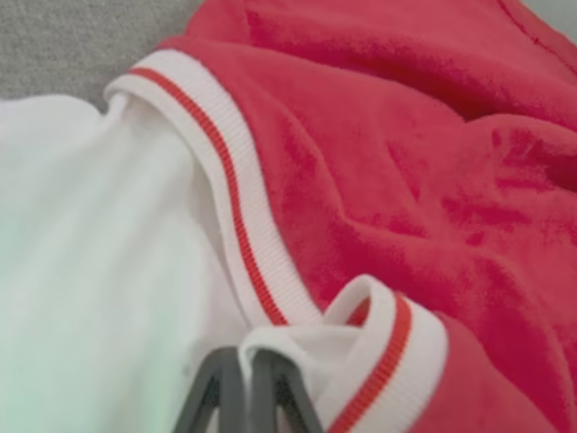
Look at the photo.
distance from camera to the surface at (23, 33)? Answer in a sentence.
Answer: The estimated depth of the surface at (23, 33) from the camera is 149 millimetres.
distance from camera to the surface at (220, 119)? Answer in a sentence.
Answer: The estimated depth of the surface at (220, 119) from the camera is 143 millimetres.
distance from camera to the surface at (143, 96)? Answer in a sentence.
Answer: The estimated depth of the surface at (143, 96) from the camera is 140 millimetres.
